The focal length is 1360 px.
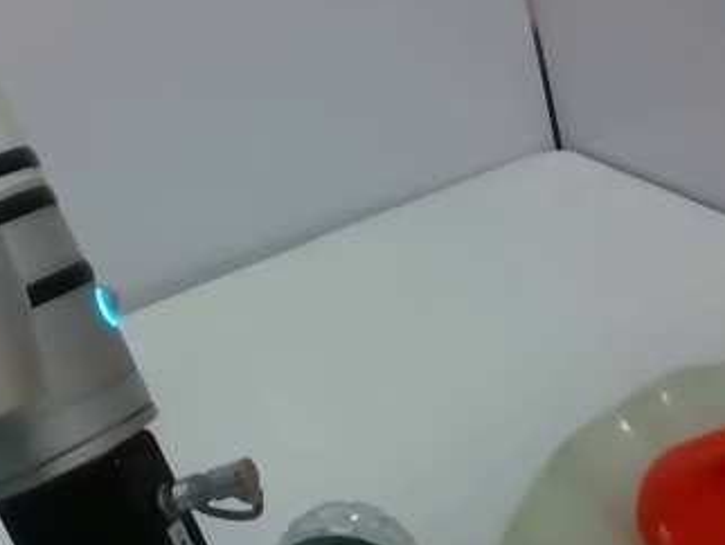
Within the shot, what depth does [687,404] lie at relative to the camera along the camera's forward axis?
1.743ft

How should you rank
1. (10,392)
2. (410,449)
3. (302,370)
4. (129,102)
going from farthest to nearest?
(129,102) → (302,370) → (410,449) → (10,392)

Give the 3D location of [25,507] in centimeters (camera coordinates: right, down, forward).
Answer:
(-8.6, 6.0, 34.2)

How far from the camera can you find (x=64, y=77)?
2.769ft

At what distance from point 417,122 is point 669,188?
0.587ft

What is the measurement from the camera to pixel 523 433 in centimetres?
64.2

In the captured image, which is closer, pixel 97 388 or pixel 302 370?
pixel 97 388

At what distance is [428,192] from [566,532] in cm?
49.9

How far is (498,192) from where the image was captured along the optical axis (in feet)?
3.051

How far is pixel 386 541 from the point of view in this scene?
50.1cm

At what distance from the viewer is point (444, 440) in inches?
25.80

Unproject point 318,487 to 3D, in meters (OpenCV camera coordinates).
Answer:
(-0.021, 0.102, 0.643)

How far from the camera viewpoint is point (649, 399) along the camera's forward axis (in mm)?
527

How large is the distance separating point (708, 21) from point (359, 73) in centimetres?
24.7

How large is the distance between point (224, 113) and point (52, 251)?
1.825 feet

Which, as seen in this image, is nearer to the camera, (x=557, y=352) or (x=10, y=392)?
(x=10, y=392)

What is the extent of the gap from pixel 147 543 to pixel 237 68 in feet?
1.886

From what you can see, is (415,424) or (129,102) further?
(129,102)

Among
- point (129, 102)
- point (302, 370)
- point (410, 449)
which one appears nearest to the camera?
point (410, 449)

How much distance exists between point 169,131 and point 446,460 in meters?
0.342

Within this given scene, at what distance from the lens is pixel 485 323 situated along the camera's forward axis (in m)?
0.759

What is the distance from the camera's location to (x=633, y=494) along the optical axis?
50.5cm

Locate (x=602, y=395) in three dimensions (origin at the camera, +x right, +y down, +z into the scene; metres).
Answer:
(0.114, 0.059, 0.657)
